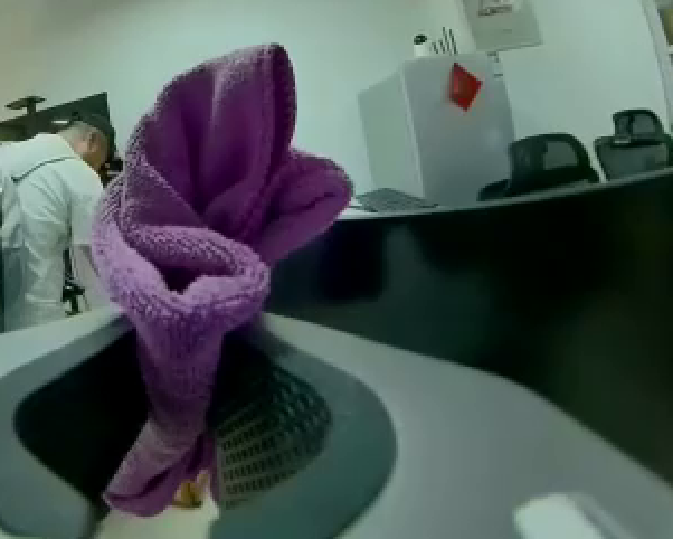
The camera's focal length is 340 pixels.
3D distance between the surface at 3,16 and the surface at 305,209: 2.8 meters
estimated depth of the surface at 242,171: 0.1 meters
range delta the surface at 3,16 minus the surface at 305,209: 0.9 meters
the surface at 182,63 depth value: 1.4 meters
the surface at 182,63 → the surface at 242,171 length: 1.9 meters
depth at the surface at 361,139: 1.8 meters
